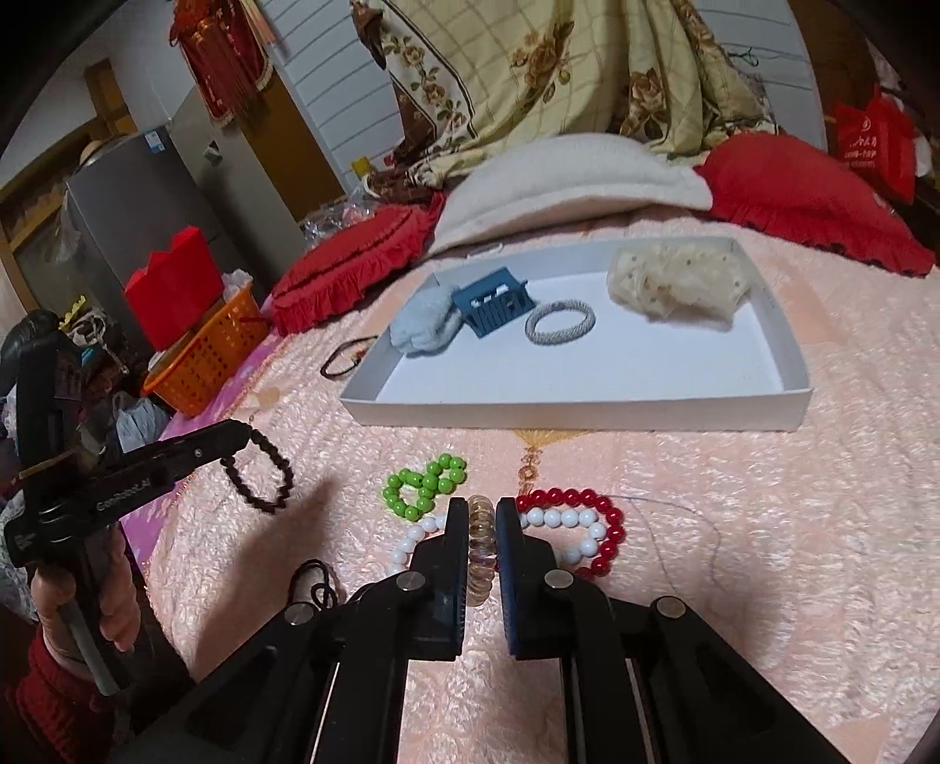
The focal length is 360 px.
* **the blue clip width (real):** 64 mm
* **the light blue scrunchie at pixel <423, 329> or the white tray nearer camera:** the white tray
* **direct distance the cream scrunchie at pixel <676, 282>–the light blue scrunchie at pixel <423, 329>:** 214 mm
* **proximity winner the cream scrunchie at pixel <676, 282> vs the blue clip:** the cream scrunchie
